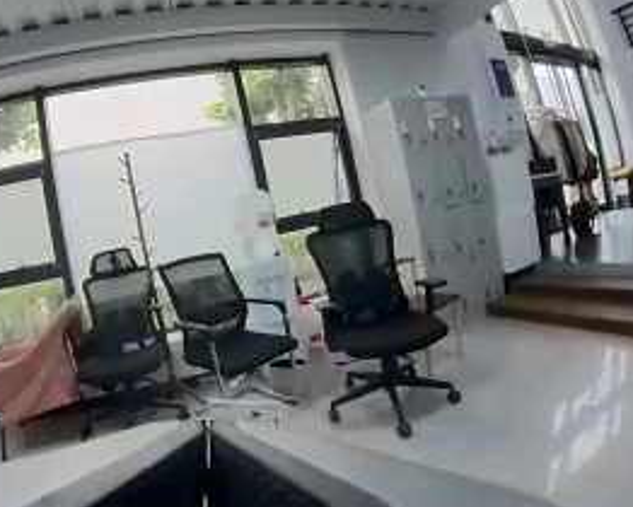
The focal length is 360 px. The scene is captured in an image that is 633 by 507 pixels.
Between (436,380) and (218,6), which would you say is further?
(218,6)

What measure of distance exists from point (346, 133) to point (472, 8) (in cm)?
172.1

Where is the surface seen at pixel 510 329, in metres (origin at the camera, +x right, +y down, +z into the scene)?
(1.462, 0.554, 2.711)

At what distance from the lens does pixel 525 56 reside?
4421 millimetres

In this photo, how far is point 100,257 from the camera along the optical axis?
88.56 inches

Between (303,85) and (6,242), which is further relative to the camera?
(303,85)

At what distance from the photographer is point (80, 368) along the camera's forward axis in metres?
1.85

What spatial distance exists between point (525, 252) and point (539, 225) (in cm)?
64.3

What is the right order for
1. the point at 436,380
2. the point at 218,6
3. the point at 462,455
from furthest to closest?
the point at 218,6
the point at 436,380
the point at 462,455

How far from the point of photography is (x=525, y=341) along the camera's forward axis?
244.1 centimetres

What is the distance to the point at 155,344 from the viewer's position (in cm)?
220.6

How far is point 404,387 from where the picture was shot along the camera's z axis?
2.17m

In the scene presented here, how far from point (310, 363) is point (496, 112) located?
327.9 centimetres

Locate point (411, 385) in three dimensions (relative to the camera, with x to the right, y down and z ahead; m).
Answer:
(0.532, 0.700, 1.974)

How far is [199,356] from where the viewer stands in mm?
1853

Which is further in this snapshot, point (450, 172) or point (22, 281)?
point (450, 172)

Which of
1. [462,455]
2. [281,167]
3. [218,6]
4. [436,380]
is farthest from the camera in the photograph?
[281,167]

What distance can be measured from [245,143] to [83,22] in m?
1.66

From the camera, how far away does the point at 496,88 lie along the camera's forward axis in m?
3.84

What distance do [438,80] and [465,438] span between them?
3.24 meters

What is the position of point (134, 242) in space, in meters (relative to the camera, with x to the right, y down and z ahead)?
(-1.414, -0.084, 2.605)

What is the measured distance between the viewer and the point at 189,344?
1928mm

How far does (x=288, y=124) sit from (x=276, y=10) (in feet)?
3.24
